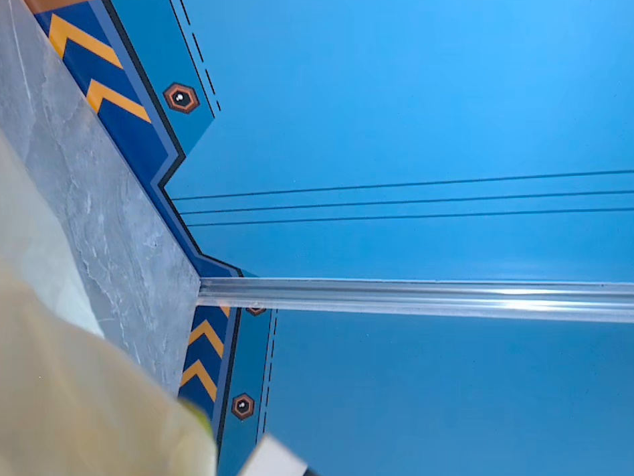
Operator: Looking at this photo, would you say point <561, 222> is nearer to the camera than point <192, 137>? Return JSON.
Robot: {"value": false}
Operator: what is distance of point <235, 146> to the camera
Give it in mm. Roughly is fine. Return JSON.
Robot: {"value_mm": 621}
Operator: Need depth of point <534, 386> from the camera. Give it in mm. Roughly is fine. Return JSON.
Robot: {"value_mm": 806}
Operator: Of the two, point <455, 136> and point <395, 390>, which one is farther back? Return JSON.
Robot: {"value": "point <395, 390>"}
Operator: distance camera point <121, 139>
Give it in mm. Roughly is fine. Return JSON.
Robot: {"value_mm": 607}
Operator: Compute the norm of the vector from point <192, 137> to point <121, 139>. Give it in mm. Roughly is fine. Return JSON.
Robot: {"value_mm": 108}
